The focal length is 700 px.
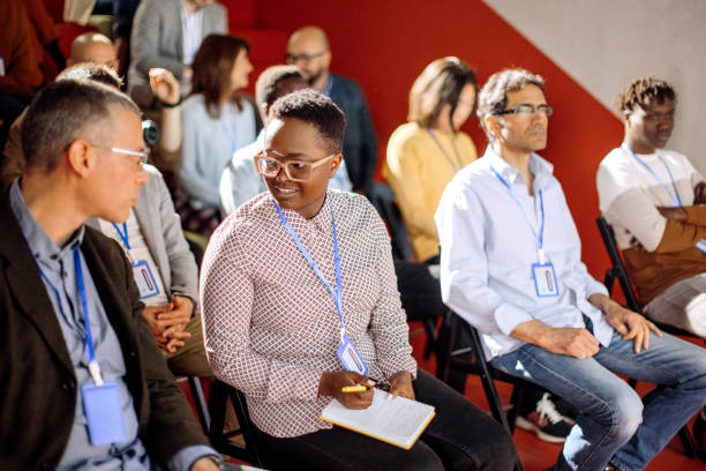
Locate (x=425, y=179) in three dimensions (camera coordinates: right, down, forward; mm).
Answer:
(393, -305, 3816)

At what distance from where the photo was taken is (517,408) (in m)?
2.92

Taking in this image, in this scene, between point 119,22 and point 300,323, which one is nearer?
point 300,323

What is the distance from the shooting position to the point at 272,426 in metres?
1.92

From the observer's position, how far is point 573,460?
2369 millimetres

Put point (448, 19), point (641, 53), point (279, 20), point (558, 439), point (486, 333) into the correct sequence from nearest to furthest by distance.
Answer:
point (486, 333) → point (558, 439) → point (641, 53) → point (448, 19) → point (279, 20)

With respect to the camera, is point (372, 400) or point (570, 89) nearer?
point (372, 400)

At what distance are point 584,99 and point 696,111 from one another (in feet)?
2.08

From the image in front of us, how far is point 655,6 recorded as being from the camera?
3.88m

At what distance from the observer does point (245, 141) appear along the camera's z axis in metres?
3.97

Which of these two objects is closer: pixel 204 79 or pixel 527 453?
pixel 527 453

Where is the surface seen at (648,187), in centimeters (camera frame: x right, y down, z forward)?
(147, -24, 348)

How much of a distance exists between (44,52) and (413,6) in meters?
2.54

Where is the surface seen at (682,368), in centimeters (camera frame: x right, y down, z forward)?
(119, 48, 253)

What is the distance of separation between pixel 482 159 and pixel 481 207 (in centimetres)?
26

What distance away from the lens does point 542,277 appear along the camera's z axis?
8.57ft

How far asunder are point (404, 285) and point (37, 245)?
2183mm

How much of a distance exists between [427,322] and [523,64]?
1864 mm

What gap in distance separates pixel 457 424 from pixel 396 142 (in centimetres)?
212

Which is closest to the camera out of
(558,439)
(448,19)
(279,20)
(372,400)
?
(372,400)

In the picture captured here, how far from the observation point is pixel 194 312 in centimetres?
272

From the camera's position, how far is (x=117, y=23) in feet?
16.1

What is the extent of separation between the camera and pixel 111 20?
5.21 m
